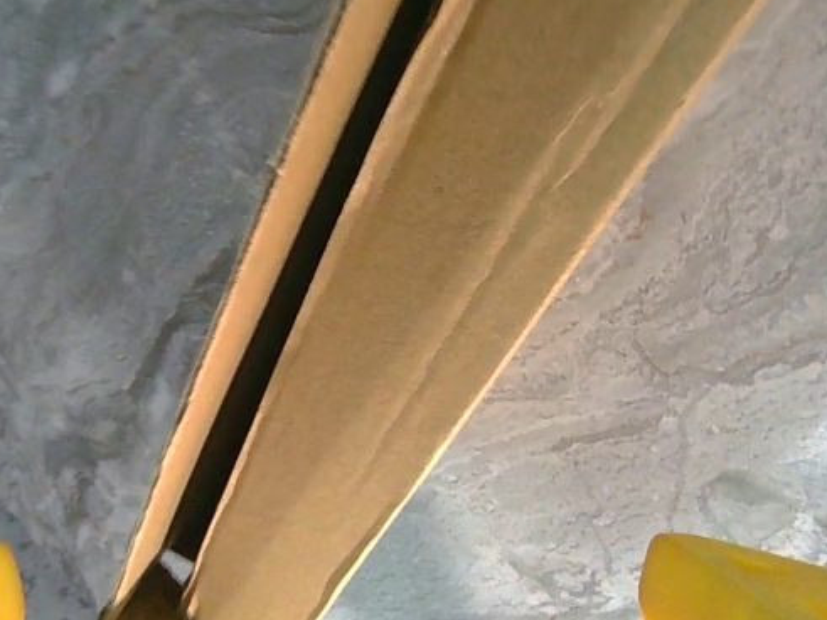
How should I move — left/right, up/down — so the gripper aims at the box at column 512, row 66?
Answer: Translate 2 centimeters to the right and 7 centimeters up.
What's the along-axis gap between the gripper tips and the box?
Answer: Still 3 centimeters.
